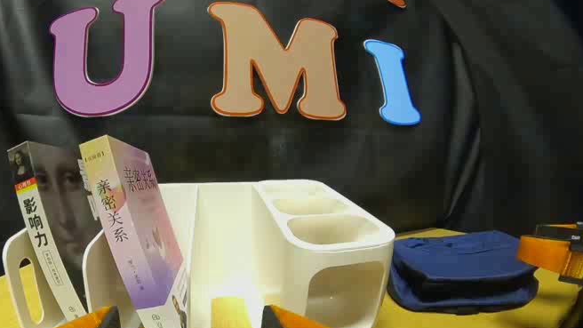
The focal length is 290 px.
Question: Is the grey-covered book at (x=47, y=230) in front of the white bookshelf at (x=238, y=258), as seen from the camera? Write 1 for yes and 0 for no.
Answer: 1

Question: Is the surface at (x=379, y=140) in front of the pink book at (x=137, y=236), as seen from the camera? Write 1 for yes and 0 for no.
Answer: 0

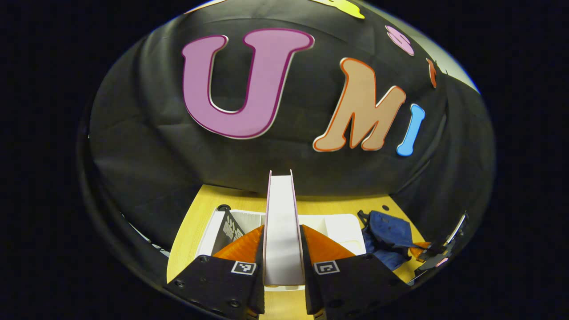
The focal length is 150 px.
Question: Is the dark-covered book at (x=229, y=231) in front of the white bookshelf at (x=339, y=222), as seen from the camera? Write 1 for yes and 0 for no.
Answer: 1

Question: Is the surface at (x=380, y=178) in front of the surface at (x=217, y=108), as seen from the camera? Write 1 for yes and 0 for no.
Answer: 0

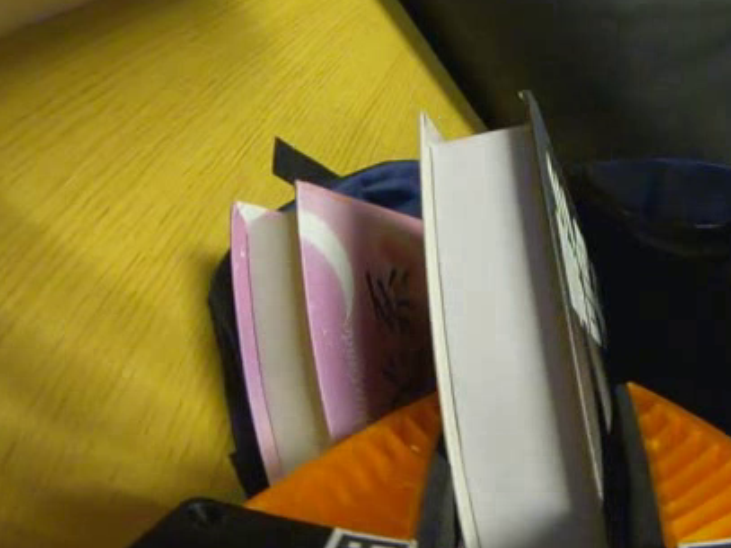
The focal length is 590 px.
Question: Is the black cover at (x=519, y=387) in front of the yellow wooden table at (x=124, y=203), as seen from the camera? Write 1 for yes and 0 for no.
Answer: 1

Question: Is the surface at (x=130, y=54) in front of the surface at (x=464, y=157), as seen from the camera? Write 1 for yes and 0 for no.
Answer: 0

